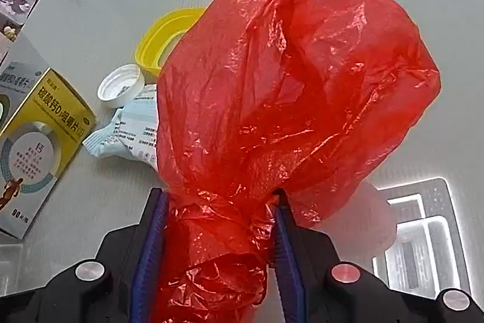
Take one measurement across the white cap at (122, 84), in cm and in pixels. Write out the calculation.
True size ≈ 3.9 cm
Endpoints: (101, 100), (141, 71)
Apparent size = √((141 - 101)² + (100 - 71)²) = 49 px
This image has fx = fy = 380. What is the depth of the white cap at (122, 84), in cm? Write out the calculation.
Depth = focal length × true size / apparent size = 380 × 3.9 / 49 = 30.2 cm
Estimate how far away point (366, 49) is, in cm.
10.7
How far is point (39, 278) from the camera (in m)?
0.214
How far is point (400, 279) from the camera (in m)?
0.151
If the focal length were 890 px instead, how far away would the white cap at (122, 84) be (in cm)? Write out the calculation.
Depth = focal length × true size / apparent size = 890 × 3.9 / 49 = 70.8 cm
